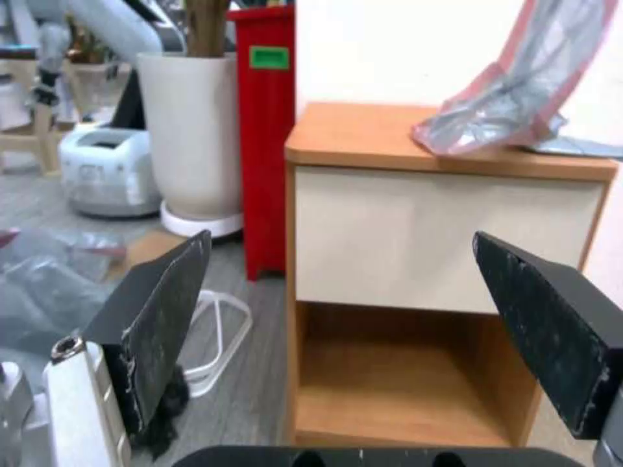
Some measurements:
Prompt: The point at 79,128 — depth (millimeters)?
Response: 1337 mm

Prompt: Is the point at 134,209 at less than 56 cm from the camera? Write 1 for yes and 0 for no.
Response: 0

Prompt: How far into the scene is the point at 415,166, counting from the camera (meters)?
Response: 0.369 m

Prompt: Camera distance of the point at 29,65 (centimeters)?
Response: 152.3 cm

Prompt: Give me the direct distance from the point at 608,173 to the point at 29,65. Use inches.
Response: 84.1 in

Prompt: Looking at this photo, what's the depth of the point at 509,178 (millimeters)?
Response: 370 mm

